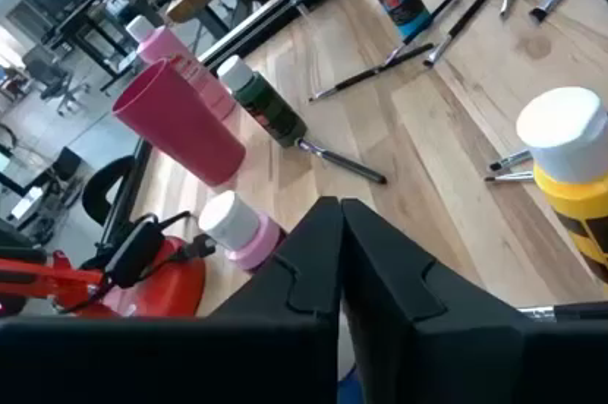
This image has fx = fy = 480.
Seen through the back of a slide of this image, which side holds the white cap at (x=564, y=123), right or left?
left
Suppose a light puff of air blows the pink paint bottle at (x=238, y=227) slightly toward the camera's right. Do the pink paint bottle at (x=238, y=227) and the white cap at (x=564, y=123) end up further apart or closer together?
closer together
